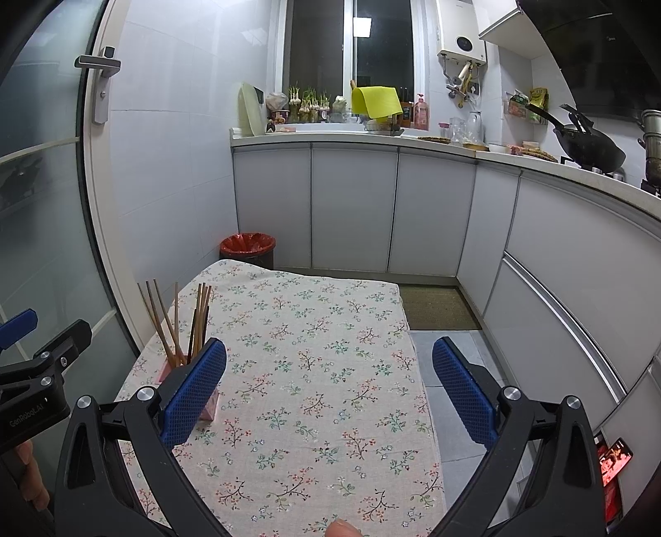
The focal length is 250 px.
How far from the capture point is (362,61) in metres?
1.360

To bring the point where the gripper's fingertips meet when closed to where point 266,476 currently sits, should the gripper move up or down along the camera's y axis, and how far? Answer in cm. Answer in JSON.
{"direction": "down", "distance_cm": 26.4}

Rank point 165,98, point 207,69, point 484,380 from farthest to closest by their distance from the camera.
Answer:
point 207,69, point 165,98, point 484,380

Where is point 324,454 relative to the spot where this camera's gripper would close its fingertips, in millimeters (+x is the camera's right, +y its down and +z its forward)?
(-10, 243, 185)

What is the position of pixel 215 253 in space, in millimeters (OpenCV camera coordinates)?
(-521, -78, 1076)

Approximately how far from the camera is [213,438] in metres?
0.320

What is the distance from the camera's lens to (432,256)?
1.262m

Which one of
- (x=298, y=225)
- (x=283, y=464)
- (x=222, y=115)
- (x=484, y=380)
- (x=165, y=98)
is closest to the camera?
(x=484, y=380)

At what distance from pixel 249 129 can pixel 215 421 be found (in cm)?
129.5

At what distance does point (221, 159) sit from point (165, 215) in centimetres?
45.1

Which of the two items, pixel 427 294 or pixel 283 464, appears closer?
pixel 283 464

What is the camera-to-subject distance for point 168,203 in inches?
27.87

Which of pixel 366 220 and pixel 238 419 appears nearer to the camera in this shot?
pixel 238 419

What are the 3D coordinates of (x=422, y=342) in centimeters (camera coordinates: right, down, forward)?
(37.8, 29.8, 98.0)

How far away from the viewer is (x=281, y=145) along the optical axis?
3.524 feet

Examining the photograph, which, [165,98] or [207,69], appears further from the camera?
[207,69]

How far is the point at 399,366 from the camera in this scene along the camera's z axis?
0.482 meters

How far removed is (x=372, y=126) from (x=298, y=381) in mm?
1469

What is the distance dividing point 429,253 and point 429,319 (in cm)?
35.2

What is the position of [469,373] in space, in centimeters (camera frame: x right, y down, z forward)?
(5.4, 4.0, 8.2)

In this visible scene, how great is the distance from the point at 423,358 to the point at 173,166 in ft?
3.778

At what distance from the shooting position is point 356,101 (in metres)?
1.169

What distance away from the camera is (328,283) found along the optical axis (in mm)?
761

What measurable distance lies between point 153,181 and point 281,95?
3.956 ft

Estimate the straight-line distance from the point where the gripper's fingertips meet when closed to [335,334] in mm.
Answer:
457

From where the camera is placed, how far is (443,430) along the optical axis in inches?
24.10

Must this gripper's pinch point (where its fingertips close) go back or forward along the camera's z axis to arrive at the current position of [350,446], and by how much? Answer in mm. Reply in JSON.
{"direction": "forward", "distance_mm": 197}
